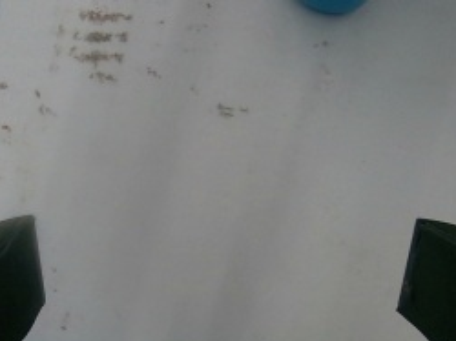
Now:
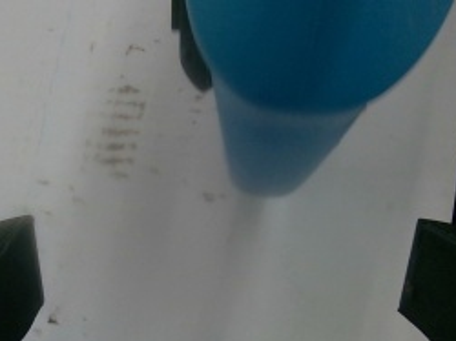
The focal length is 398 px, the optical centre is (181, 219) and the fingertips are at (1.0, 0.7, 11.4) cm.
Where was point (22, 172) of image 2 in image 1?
out of view
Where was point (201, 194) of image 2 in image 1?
[215, 105]
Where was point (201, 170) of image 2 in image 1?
[217, 73]
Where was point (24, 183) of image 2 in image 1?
out of view
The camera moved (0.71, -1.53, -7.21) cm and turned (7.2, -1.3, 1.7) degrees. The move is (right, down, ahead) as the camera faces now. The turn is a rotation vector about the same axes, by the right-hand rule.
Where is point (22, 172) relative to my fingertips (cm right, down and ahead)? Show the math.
Match in image 1: out of view, so can't triangulate
Depth by eye: about 30.5 cm
Right of the camera = (x - centre x) * depth / focal length = (22 - 181) * 30.5 / 398 = -12.2 cm
Down from the camera = (y - centre y) * depth / focal length = (172 - 219) * 30.5 / 398 = -3.6 cm
Offset = (right, down, depth) - fingertips = (-12.2, -3.6, 30.5) - (1.0, 0.7, 11.4) = (-13.2, -4.3, 19.1) cm
If I closed now, would that point be between the fingertips? no
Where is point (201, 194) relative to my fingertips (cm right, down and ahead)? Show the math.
Match in image 1: (215, 105)
Lens distortion: small
Corrected for the turn = (215, 105) rotated by (-7.2, 1.3, -1.7) degrees = (220, 156)
Shift in y = 156 - 194 = -38 px
Pixels from centre = 156 - 219 = -63 px
Depth = (focal length * move down - pixels from centre * move ahead) / shift = (398 * (-1.53) - (-63) * (-7.21)) / (-38) = (-608.94 - 454.23) / (-38) = -1063.17 / (-38) = 28.0 cm
Right of the camera = (x - centre x) * depth / focal length = (201 - 181) * 28.0 / 398 = 1.4 cm
Down from the camera = (y - centre y) * depth / focal length = (194 - 219) * 28.0 / 398 = -1.8 cm
Offset = (right, down, depth) - fingertips = (1.4, -1.8, 28.0) - (1.0, 0.7, 11.4) = (0.4, -2.5, 16.6) cm
If I closed now, would that point be between the fingertips? no
